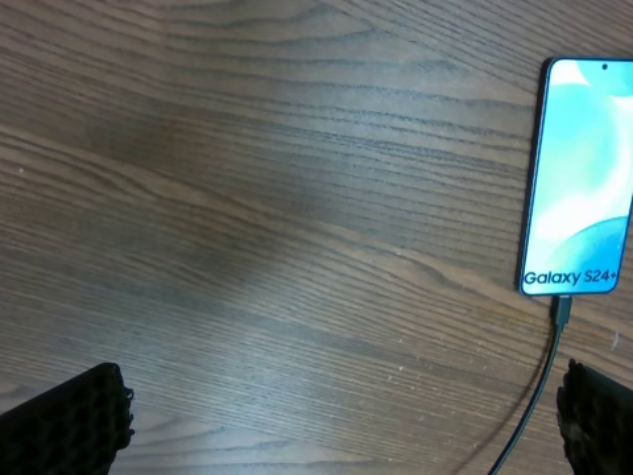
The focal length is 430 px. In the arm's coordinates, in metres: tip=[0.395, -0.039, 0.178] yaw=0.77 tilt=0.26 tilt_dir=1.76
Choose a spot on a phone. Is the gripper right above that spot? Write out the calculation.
Phone: at (598, 91)
Where the gripper would land: (289, 222)
Gap right in the picture ~ 0.195 m
Gap up in the picture ~ 0.084 m
Picture right, in the arm's axes = (cos(yaw), sin(yaw)) = (cos(0.77), sin(0.77)) = (0.718, 0.696)
Picture up, in the arm's axes = (-sin(yaw), cos(yaw)) = (-0.696, 0.718)
Move = gap right * picture right + gap up * picture up = 0.195 * (0.718, 0.696) + 0.084 * (-0.696, 0.718) = (0.082, 0.196) m
New position = tip + move = (0.395, -0.039) + (0.082, 0.196) = (0.477, 0.157) m
Length of the move = sqrt(0.082**2 + 0.196**2) = 0.212 m
Lined up (within 0.02 m)? 0.212 >= 0.02, so no
